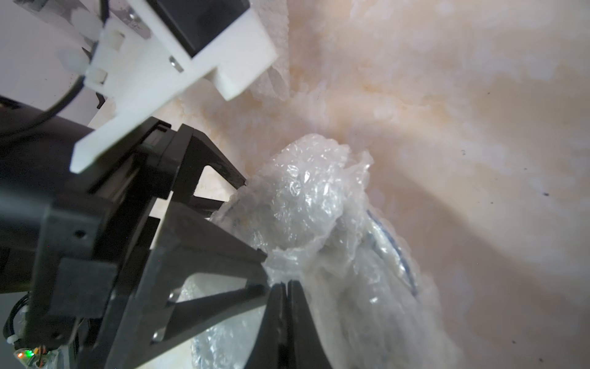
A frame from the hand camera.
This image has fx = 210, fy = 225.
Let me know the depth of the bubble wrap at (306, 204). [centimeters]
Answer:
11.6
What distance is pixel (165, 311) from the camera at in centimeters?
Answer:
8.5
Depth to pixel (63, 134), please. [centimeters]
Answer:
8.9
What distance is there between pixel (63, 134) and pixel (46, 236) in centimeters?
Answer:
4.8
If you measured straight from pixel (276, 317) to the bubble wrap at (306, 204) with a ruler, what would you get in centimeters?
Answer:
5.6
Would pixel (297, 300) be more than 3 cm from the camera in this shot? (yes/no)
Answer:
Yes
